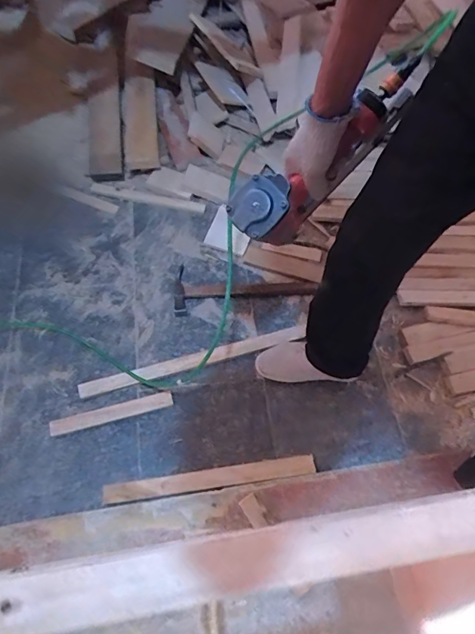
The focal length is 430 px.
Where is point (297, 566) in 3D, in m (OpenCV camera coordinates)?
(0.042, 0.177, 0.302)

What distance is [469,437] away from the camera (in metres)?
0.993

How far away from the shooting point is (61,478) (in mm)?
941

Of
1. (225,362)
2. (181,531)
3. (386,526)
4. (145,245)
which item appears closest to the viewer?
(386,526)

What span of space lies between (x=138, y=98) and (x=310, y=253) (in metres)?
0.665

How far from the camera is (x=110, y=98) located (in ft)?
4.596

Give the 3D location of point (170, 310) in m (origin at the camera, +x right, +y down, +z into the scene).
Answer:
(-0.177, -0.017, 1.136)

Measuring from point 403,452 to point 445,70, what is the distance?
0.778 m

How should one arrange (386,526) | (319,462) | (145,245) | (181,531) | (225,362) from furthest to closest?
(145,245)
(225,362)
(319,462)
(181,531)
(386,526)

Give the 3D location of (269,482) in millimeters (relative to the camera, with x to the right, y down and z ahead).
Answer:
(70, 361, 931)

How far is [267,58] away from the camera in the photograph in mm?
1361

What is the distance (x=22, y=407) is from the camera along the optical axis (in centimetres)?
101.5

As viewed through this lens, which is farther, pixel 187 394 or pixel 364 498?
pixel 187 394

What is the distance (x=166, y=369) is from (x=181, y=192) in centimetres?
56.1

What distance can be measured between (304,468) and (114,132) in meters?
1.336

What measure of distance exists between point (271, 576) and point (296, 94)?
1.315 metres

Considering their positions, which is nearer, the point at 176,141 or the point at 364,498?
the point at 364,498

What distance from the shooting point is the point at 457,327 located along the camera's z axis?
1133 millimetres

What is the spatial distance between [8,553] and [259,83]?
55.03 inches

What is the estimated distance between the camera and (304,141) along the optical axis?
578mm

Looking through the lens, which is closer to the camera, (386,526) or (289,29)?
(386,526)

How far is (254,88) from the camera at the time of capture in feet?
4.433

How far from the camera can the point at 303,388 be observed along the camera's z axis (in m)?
1.029
